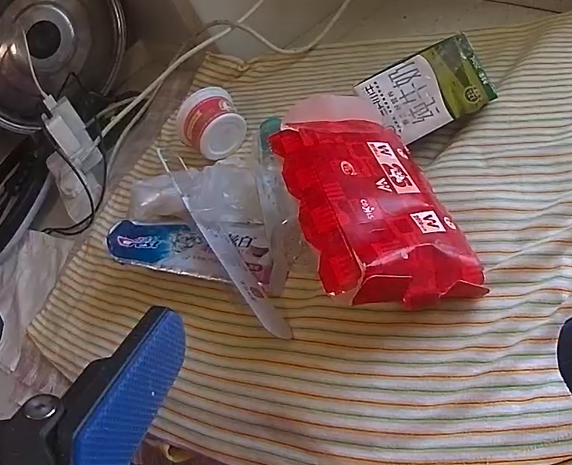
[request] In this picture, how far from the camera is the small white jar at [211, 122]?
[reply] 0.458 m
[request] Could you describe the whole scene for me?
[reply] A few packages and empty containers are gathered on a striped cloth, including a shiny red wrapper, a green and white carton, a small tub and a toothpaste tube. Cables and a metal pot lid are off to the left. Part of a gripper with a blue pad shows at the lower left.
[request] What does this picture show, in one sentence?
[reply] It shows a gripper near a small group of packaging and containers lying on a striped cloth.
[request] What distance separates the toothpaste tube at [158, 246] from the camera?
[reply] 0.378 m
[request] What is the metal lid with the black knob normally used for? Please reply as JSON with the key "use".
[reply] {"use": "covering a pot or pan while cooking"}
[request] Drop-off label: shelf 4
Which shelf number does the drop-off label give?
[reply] The label gives shelf 4.
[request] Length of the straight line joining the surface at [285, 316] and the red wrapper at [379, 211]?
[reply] 0.106 m
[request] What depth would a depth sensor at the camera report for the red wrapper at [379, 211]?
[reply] 0.278 m
